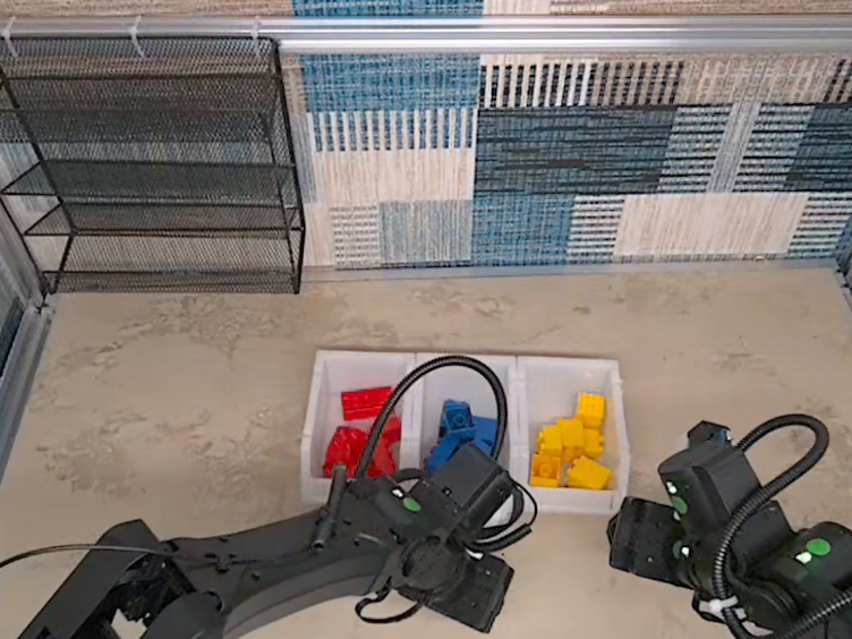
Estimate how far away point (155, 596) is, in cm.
50.8
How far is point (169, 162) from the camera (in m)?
1.123
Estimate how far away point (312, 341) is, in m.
1.158
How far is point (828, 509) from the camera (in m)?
0.989
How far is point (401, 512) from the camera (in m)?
0.648
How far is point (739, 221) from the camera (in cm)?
121.4
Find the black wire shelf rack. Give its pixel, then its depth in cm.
(126, 164), 111.8 cm
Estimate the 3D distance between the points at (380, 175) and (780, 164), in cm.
53.3
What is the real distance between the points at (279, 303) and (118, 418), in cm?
26.5
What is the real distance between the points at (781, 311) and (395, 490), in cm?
75.1
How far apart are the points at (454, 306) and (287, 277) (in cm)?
24.8
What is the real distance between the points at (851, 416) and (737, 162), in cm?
35.9
